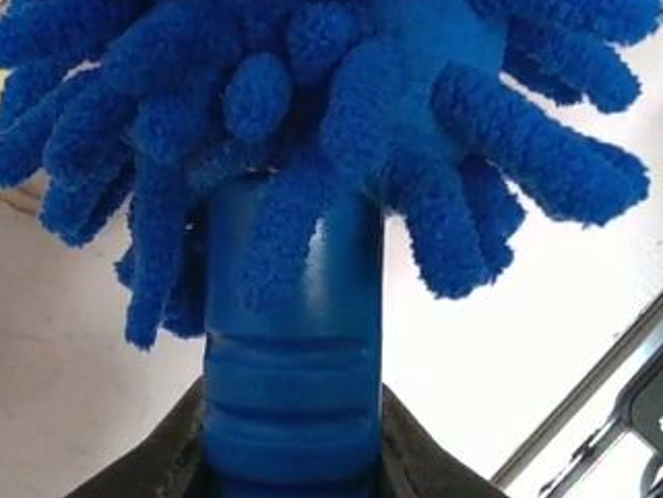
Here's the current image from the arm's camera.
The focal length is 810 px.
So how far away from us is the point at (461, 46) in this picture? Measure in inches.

4 in.

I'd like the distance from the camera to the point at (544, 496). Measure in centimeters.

30 cm.

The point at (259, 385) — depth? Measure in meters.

0.11 m.

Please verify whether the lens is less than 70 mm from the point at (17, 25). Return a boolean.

False

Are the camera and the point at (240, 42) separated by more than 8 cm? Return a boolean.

True

